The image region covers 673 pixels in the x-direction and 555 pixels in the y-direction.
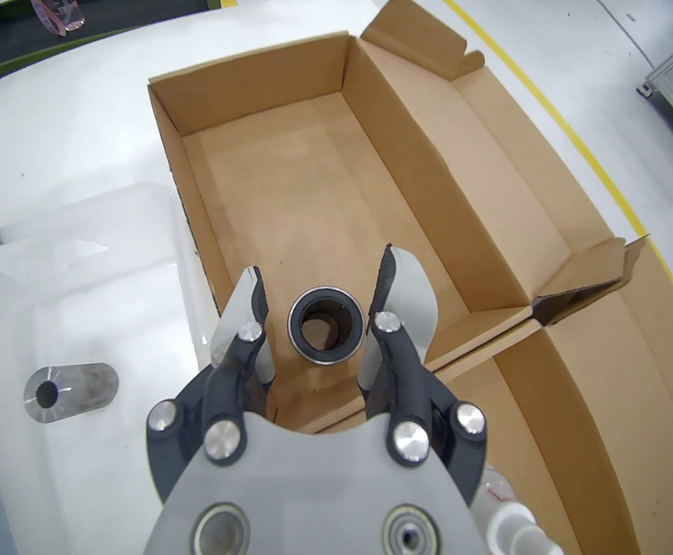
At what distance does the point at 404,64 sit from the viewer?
0.924 ft

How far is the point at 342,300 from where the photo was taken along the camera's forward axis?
167 millimetres

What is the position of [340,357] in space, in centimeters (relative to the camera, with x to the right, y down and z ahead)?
(0.9, 5.7, 15.6)

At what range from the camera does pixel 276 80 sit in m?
0.266

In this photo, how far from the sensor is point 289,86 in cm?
27.8

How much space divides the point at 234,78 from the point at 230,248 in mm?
172

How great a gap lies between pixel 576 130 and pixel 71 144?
75.55 inches

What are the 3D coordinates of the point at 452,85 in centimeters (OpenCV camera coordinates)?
(18.5, -26.0, 34.7)

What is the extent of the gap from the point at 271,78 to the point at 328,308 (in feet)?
0.819

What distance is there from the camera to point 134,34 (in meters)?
0.326

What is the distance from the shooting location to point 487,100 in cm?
34.1

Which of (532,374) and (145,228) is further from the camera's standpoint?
(145,228)

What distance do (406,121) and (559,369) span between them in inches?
9.54

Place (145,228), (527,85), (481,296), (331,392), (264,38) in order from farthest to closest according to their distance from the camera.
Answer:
(527,85), (264,38), (145,228), (481,296), (331,392)

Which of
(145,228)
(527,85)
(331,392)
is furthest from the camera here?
(527,85)

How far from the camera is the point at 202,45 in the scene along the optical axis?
0.324 m

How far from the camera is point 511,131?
0.327 meters

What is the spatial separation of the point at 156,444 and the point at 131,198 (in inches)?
10.88

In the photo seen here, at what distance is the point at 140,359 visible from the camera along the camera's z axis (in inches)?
8.46

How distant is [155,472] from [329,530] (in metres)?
0.044

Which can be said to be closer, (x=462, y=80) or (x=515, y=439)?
(x=515, y=439)

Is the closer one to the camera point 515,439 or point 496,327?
point 496,327

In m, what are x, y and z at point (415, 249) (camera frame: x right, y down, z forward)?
(0.092, -0.016, 0.256)
